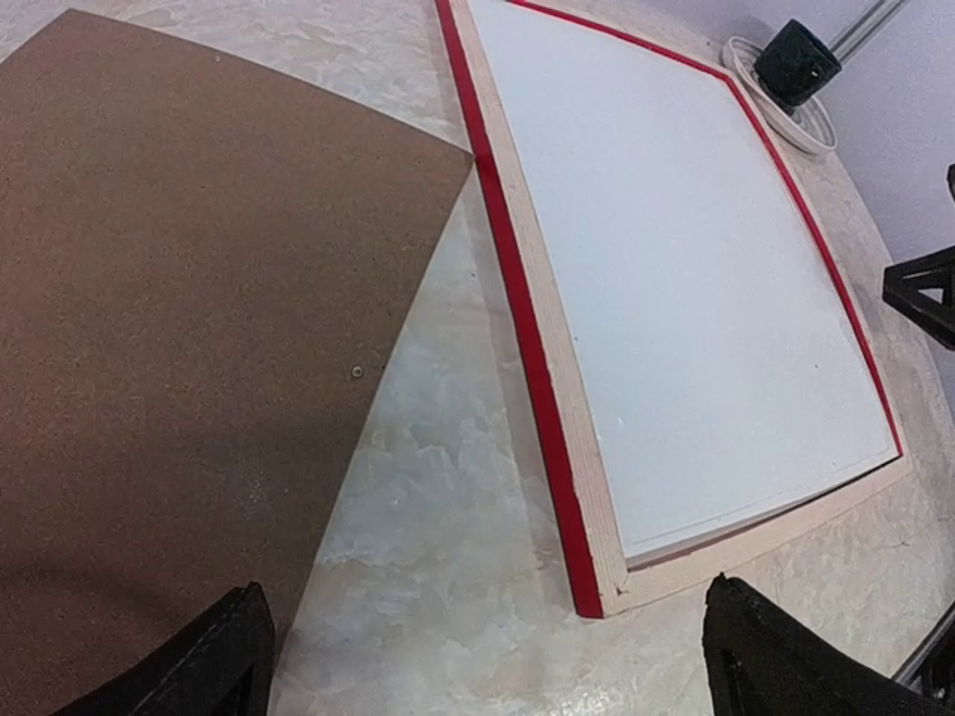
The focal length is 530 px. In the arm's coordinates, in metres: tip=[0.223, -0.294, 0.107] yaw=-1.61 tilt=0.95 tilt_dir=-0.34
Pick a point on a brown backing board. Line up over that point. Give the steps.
Brown backing board: pixel (220, 230)
Where the gripper would land: (380, 604)
Error right in the picture ~ -0.084 m
Error up in the picture ~ 0.148 m
Picture right, in the arm's axes = (cos(yaw), sin(yaw)) = (cos(-1.61), sin(-1.61)) = (-0.039, -0.999)
Picture up, in the arm's axes = (-sin(yaw), cos(yaw)) = (0.999, -0.039)
Move = error right * picture right + error up * picture up = -0.084 * (-0.039, -0.999) + 0.148 * (0.999, -0.039) = (0.151, 0.078) m
New position = tip + move = (0.223, -0.294) + (0.151, 0.078) = (0.374, -0.216) m
Distance to move = sqrt(0.151**2 + 0.078**2) = 0.170 m
Lined up before moving (within 0.02 m)? 0.170 >= 0.02, so no
